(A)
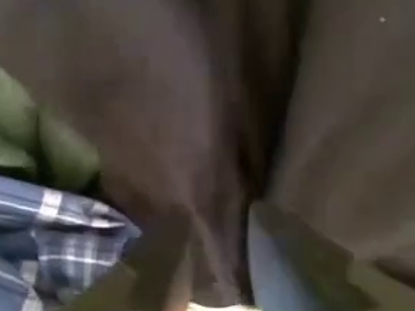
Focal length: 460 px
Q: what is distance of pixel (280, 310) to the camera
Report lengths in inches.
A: 3.4 inches
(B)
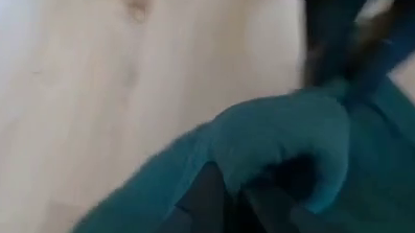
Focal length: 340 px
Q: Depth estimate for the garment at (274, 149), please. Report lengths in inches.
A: 4.1 inches
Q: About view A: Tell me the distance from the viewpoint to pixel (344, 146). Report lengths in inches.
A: 6.8 inches
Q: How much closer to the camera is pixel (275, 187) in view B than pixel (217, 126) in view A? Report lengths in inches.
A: 3.4 inches
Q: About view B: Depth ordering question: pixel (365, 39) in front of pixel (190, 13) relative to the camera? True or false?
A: true
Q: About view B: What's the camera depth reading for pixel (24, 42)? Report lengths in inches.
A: 12.9 inches
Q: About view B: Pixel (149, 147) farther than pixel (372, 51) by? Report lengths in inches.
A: 5.4 inches
